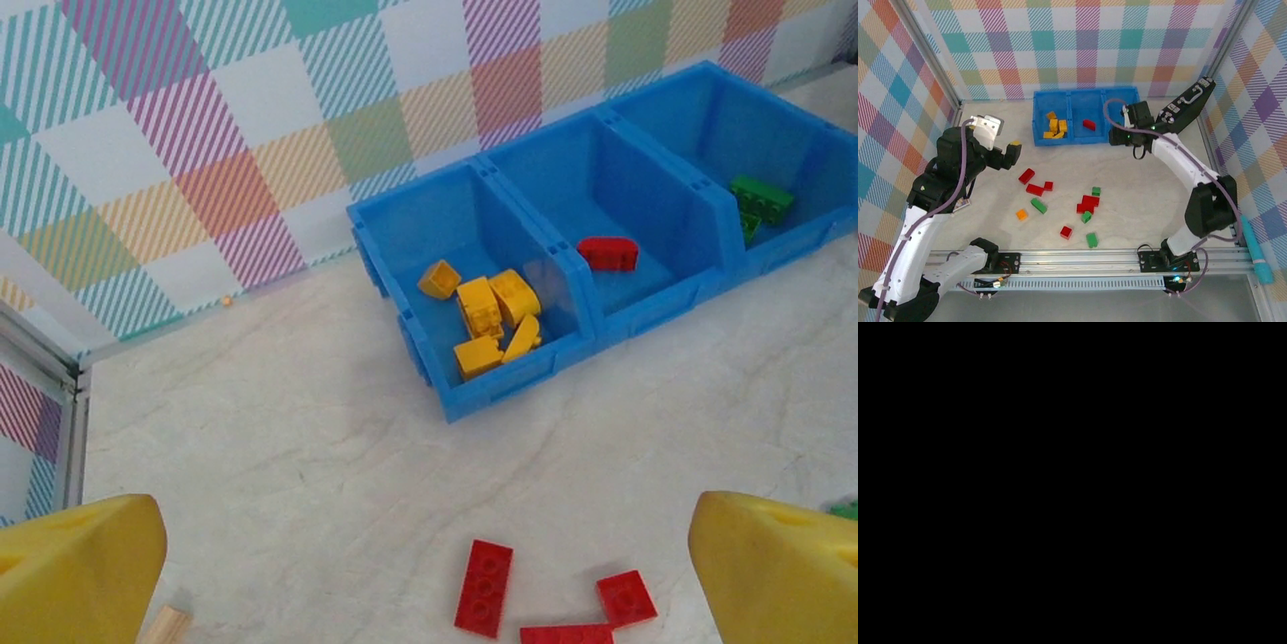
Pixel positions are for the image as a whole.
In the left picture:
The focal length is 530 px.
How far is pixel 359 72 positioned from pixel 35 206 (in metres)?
0.362

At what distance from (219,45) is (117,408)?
403 mm

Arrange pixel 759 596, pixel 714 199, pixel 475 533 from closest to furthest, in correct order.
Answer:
pixel 759 596 < pixel 475 533 < pixel 714 199

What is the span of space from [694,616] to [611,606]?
0.063 meters

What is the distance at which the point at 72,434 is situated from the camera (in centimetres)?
62.3

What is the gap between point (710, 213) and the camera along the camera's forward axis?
18.70 inches

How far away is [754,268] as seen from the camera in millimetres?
503

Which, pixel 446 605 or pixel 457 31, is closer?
pixel 446 605

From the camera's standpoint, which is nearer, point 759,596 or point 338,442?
point 759,596

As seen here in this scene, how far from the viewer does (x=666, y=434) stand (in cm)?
46.2

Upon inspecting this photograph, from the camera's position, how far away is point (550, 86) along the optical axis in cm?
64.2

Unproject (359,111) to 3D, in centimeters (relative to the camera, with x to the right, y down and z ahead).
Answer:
(-6.8, -23.5, 58.3)

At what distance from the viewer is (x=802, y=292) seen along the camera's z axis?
0.523 m

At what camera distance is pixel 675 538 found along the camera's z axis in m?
0.409

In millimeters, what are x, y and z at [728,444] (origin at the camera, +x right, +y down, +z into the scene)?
(263, 103, 446)

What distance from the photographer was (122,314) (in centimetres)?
65.8

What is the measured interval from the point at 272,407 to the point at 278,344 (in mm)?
84
